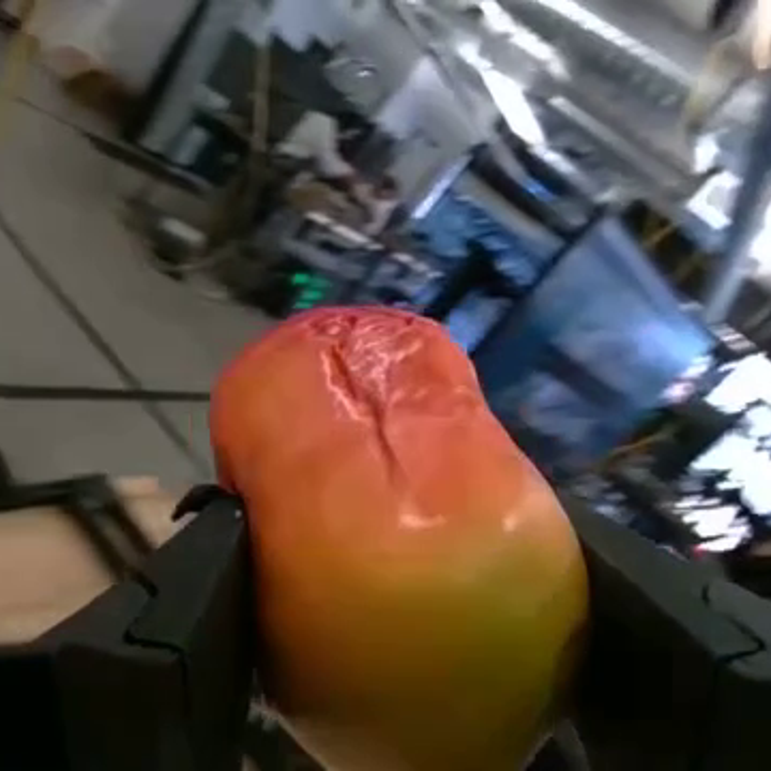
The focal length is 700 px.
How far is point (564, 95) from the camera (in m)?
4.59
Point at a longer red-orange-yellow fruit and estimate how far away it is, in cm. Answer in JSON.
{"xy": [422, 577], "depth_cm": 7.6}
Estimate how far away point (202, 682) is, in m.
0.07
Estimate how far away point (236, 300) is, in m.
5.12
